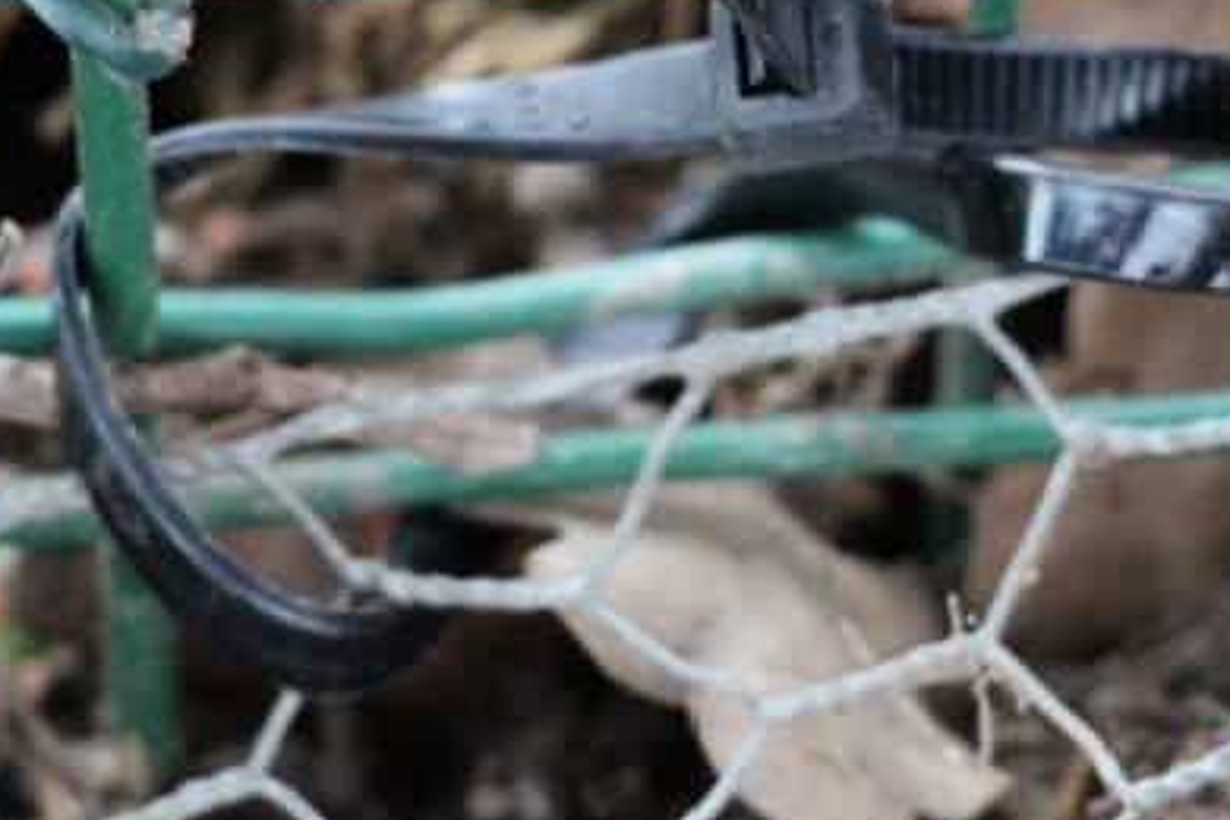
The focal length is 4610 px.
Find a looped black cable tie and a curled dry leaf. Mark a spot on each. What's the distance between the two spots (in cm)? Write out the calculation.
Looped black cable tie: at (796, 168), depth: about 19.5 cm
Curled dry leaf: at (771, 648), depth: about 20.0 cm
Offset in the image plane: about 2.1 cm
Depth offset = 20.0 - 19.5 = 0.5 cm
Straight-line distance = sqrt(offset in the image plane^2 + depth offset^2) = sqrt(2.1^2 + 0.5^2) = 2.2 cm
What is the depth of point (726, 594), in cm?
20.1
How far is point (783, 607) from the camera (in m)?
0.203
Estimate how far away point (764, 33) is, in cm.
18.1
